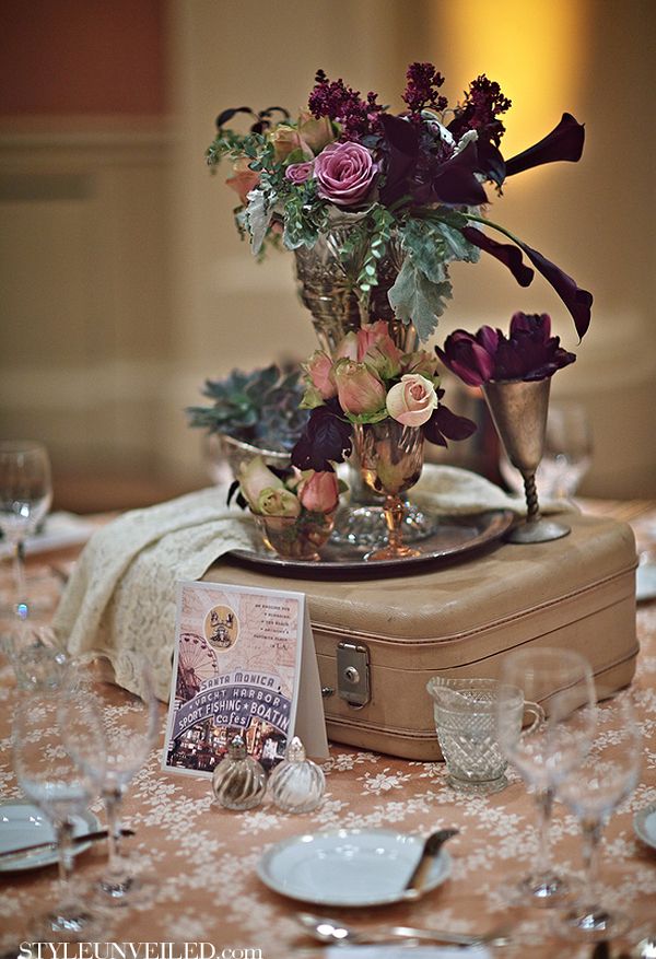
- the wine glass at pixel (547, 744) z distance from camera: 1.57 metres
- estimated depth of the vintage tan suitcase: 1.85 metres
- Euclidean the silver footed vase at pixel (330, 329)–the spot at pixel (431, 288): 0.21 metres
- the silver footed vase at pixel (330, 329) z-depth: 2.06 metres
